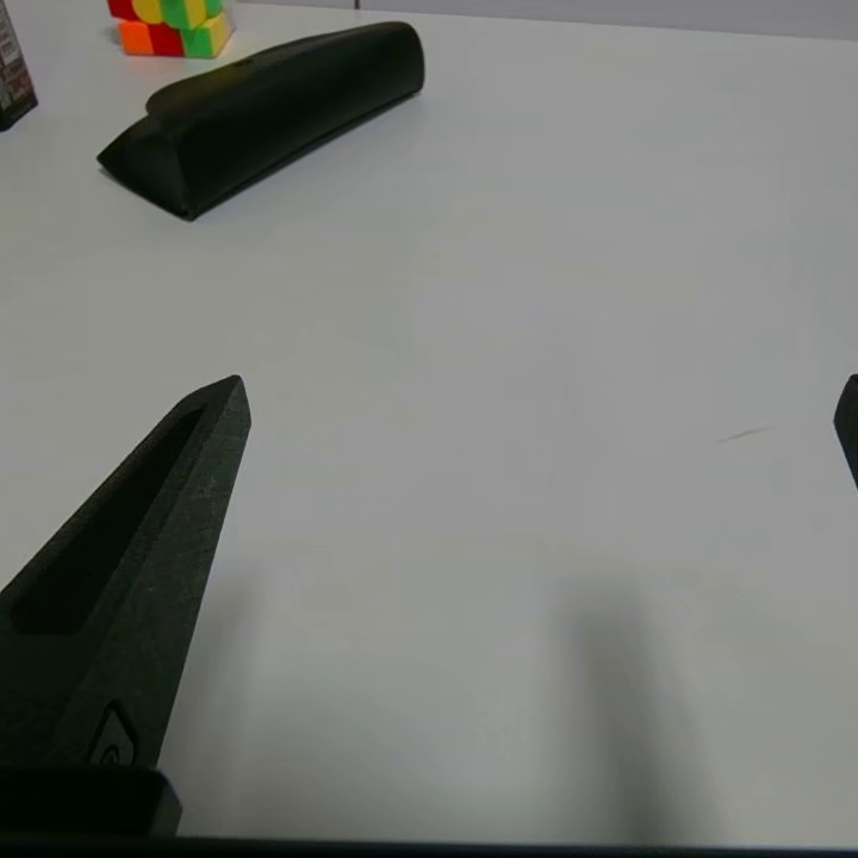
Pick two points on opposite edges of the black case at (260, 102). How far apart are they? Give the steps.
Actual size ≈ 5.0 cm
Opposite edges: (237, 61), (293, 160)
Size in the image = √((293 - 237)² + (160 - 61)²) = 114 px
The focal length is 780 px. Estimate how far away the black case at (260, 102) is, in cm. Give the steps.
Distance = focal length · actual size / size in the image = 780 · 5.0 / 114 = 34.2 cm
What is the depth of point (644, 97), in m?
0.472
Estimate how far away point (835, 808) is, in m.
0.165
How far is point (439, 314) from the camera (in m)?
0.294
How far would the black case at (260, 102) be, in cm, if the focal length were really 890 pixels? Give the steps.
Distance = focal length · actual size / size in the image = 890 · 5.0 / 114 = 39.0 cm
